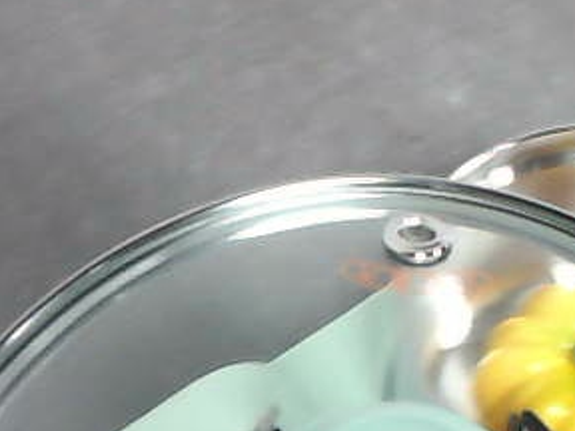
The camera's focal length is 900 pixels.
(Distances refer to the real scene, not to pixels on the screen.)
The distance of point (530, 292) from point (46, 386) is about 87 mm.
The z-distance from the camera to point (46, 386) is 159 mm.
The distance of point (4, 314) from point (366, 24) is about 270 mm.
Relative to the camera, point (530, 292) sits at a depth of 165 mm.
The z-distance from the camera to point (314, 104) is 532 mm.
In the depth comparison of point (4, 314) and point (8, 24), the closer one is point (4, 314).
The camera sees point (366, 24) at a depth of 566 mm.
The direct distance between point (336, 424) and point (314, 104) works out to 432 mm.
